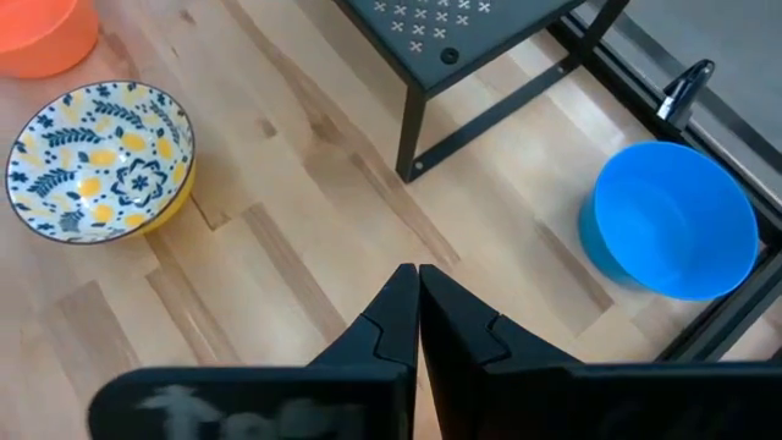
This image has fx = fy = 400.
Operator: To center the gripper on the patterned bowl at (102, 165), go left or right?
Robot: left
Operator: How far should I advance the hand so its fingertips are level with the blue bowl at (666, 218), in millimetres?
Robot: 214 mm or so.
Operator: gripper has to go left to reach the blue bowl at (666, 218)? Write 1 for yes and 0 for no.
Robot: 0
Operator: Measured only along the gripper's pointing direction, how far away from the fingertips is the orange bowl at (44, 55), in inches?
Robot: About 9.7 in along the axis.
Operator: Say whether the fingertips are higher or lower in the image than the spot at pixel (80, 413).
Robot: The fingertips are higher in the image.
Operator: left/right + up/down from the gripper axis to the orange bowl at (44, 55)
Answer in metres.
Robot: It's 0.289 m left and 0.067 m up in the gripper's frame.
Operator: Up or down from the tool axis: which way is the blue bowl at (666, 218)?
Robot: In the gripper's own frame, pointing straight at the blue bowl at (666, 218) requires the gripper to move down.
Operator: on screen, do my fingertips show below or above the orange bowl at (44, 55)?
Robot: In the shot, the fingertips are below the orange bowl at (44, 55).
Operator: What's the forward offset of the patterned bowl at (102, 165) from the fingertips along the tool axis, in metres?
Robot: 0.203 m along the approach axis.
